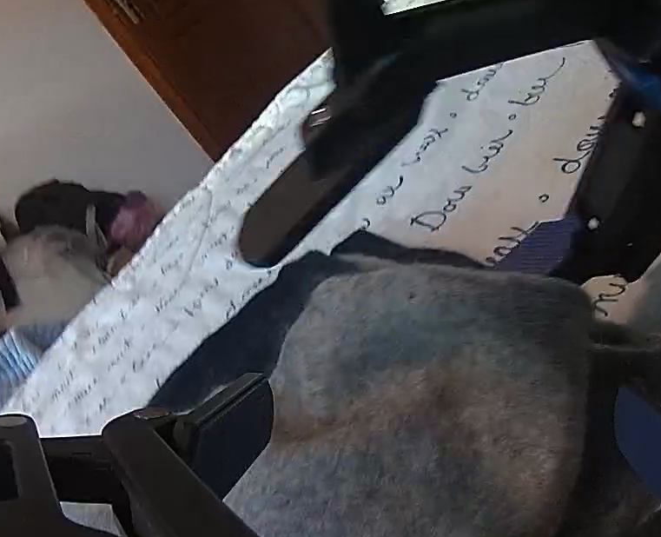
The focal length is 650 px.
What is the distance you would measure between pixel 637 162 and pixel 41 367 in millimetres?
669

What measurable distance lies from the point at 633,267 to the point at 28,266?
2.020 meters

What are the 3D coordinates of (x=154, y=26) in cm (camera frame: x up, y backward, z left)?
(92.9, -236.8, 72.2)

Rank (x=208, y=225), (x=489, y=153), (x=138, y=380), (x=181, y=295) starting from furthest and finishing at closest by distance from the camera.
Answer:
(x=208, y=225), (x=181, y=295), (x=138, y=380), (x=489, y=153)

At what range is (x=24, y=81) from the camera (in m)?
2.203

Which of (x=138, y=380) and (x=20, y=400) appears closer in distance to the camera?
(x=138, y=380)

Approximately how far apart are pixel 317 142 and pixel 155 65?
247.7 cm

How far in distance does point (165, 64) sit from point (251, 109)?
409 mm

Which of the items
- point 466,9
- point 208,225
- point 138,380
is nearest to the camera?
point 466,9

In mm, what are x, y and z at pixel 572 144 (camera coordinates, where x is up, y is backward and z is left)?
(61, -298, -118)

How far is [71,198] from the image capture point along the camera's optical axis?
7.120 ft

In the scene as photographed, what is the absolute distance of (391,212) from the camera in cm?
37.2

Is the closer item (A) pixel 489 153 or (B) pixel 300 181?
(B) pixel 300 181

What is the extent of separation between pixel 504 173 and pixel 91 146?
231.3cm

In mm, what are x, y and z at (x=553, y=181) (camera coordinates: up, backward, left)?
(41, -289, -104)

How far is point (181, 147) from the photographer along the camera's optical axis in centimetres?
252.4

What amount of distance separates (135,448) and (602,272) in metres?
0.146

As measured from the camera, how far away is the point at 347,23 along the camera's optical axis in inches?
4.74

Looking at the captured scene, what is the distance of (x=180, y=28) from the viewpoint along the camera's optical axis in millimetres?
2418

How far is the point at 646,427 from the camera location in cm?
10.7

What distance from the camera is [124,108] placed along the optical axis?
7.869 feet

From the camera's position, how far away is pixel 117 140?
2.403m
